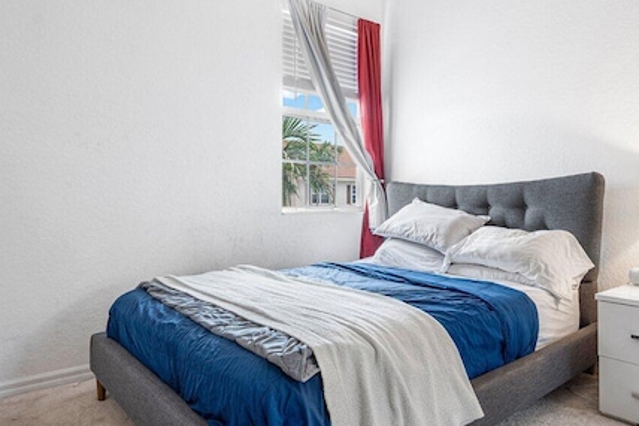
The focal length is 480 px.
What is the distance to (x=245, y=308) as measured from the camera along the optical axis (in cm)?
198

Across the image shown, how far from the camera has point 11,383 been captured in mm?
2784

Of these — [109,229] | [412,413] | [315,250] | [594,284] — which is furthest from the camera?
[315,250]

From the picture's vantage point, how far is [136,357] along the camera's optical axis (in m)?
2.21

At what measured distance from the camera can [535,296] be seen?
2248 millimetres

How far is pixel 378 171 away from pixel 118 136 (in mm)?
2034

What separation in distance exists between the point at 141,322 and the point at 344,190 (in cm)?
233

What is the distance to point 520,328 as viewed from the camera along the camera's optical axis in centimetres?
206

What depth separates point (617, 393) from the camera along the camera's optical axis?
6.89ft

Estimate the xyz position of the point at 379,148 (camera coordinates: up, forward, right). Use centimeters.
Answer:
(56, 408, 54)

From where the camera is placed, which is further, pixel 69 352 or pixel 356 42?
pixel 356 42

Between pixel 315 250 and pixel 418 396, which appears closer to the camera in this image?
pixel 418 396

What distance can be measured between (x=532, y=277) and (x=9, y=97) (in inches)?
114

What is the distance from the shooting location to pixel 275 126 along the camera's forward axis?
11.9ft

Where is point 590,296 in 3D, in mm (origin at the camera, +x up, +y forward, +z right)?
(-465, 2539, 1511)

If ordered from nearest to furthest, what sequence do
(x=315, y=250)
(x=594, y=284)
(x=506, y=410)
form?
(x=506, y=410) < (x=594, y=284) < (x=315, y=250)

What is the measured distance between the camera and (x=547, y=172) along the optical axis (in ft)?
9.74

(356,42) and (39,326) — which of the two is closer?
(39,326)

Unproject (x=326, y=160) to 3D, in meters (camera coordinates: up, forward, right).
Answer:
(0.45, 4.05, 0.07)

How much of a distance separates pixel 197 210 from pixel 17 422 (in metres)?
1.43

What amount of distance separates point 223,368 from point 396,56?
129 inches

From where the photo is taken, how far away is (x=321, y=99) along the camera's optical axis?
3765mm

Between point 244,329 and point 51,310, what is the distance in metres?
1.68
